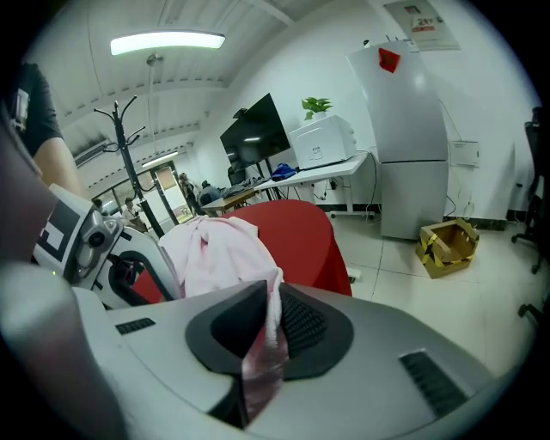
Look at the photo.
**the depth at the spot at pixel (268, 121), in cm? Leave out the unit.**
131.4

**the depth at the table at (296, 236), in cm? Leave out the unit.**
25.5

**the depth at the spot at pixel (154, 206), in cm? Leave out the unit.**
379.0

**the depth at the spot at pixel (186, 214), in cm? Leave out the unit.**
470.1

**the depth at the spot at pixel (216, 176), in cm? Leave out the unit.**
375.4

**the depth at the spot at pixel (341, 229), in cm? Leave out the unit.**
133.6

